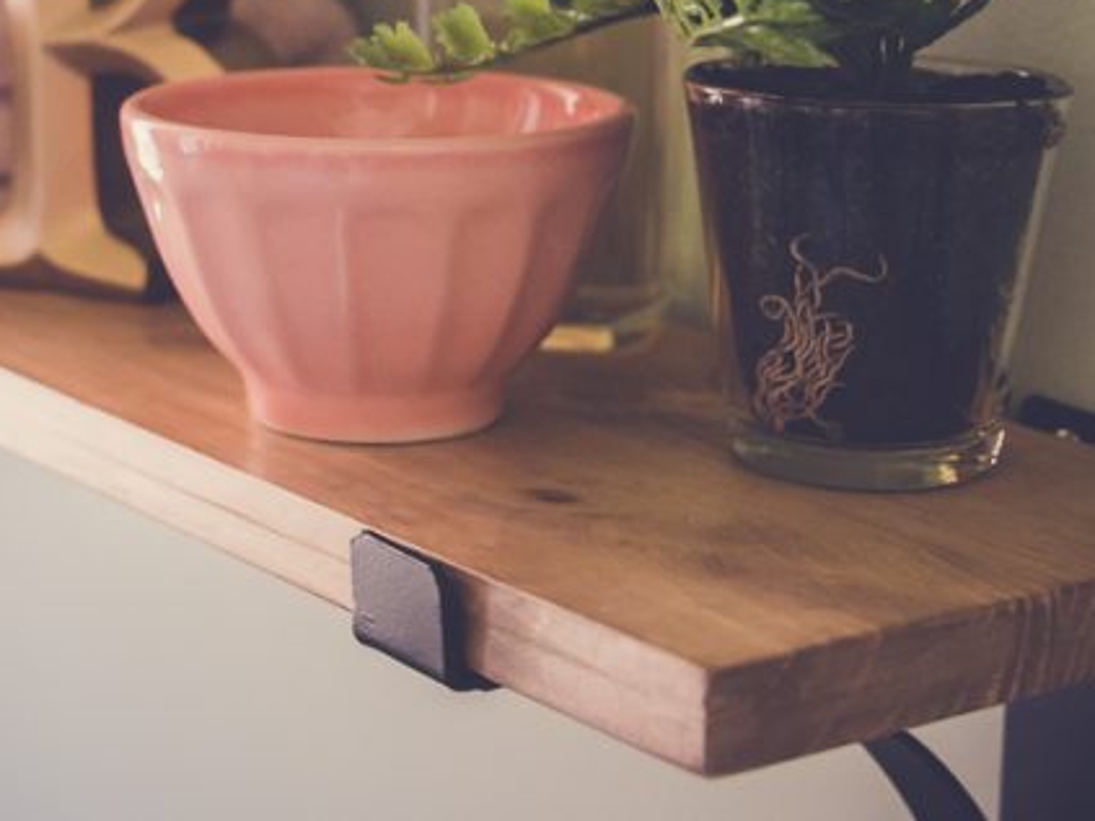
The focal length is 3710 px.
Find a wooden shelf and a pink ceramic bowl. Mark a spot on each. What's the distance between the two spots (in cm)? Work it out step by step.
Wooden shelf: at (529, 498), depth ~ 84.2 cm
Pink ceramic bowl: at (376, 236), depth ~ 86.2 cm
Gap across the image ~ 6.8 cm
Depth gap = 86.2 - 84.2 = 2.0 cm
Distance = sqrt(gap across the image**2 + depth gap**2) = sqrt(6.8**2 + 2.0**2) = 7.1 cm
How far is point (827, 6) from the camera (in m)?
0.825
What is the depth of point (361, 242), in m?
0.861
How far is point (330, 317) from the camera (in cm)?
86.8
